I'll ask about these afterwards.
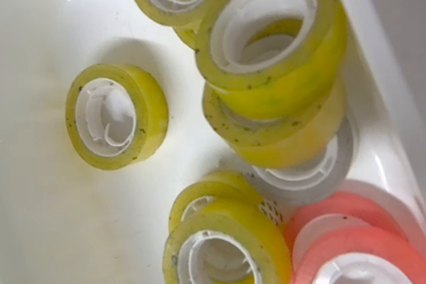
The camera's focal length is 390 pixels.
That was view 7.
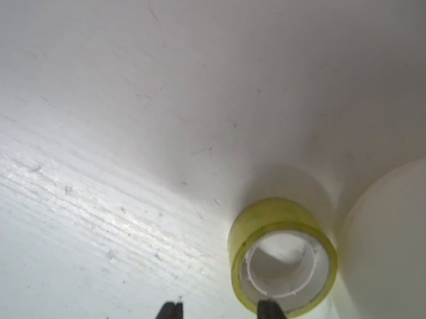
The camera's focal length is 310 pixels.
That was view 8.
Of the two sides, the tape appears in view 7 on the left.
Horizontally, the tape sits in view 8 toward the right.
